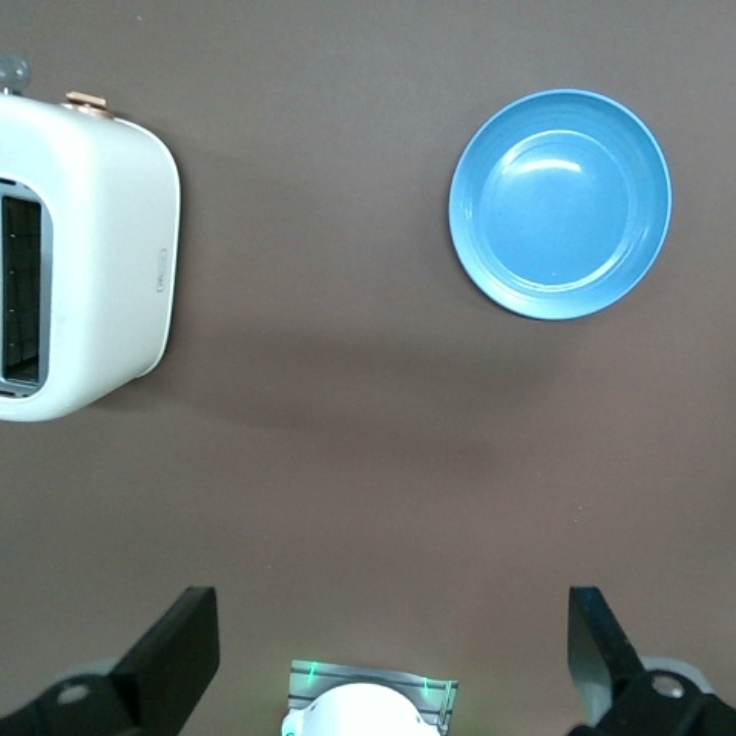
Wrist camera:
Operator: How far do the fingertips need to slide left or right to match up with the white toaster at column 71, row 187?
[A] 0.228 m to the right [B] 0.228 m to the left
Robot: [B]
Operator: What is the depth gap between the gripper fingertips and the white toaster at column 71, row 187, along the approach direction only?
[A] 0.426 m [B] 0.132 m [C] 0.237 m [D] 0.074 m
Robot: [C]
